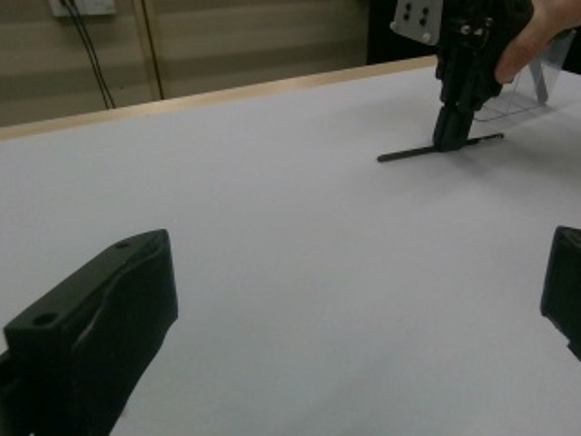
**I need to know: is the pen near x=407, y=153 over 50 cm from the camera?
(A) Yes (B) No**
B

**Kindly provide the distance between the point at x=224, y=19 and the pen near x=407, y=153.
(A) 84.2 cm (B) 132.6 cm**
B

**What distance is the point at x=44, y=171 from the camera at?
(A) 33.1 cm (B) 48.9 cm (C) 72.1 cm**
A

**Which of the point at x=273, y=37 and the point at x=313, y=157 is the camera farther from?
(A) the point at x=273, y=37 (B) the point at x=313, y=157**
A

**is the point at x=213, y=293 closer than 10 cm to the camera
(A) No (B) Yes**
A

